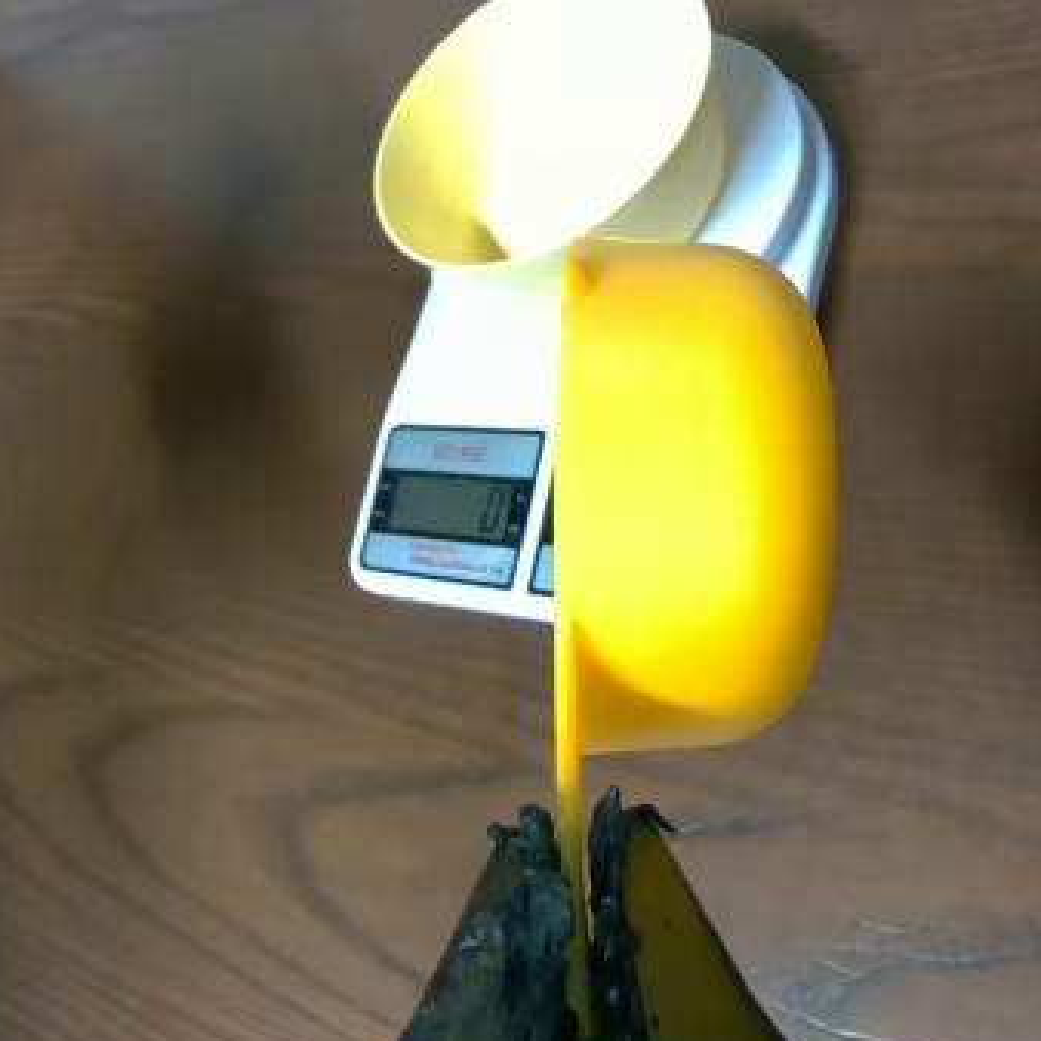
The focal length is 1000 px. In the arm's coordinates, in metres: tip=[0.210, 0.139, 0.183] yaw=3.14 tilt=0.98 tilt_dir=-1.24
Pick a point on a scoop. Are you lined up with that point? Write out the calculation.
Scoop: at (700, 494)
Where the gripper would land, going straight down: (887, 1006)
Error right in the image ~ 0.021 m (as if seen from straight overhead; perspective puts the point's pixel left of the landing spot)
Error up in the image ~ 0.036 m
Image right, in the arm's axes = (cos(yaw), sin(yaw)) = (cos(3.14), sin(3.14)) = (-1.000, 0.002)
Image up, in the arm's axes = (-sin(yaw), cos(yaw)) = (-0.002, -1.000)
Move = error right * image right + error up * image up = 0.021 * (-1.000, 0.002) + 0.036 * (-0.002, -1.000) = (-0.021, -0.036) m
Goal = tip + move = (0.210, 0.139) + (-0.021, -0.036) = (0.189, 0.103) m
Length of the move = sqrt((-0.021)**2 + (-0.036)**2) = 0.042 m
Lined up (within 0.02 m)? 0.042 >= 0.02, so no
